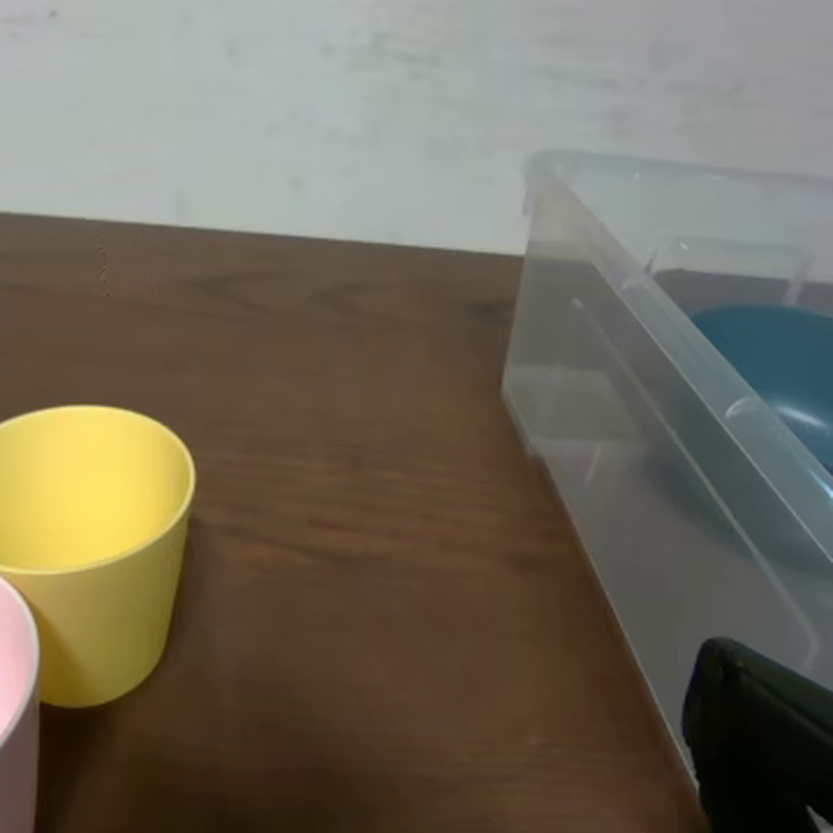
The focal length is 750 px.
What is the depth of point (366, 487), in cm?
37.4
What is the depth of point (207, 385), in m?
0.430
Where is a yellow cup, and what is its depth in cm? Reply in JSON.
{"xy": [68, 487], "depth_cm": 27.4}
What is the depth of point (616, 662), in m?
0.304
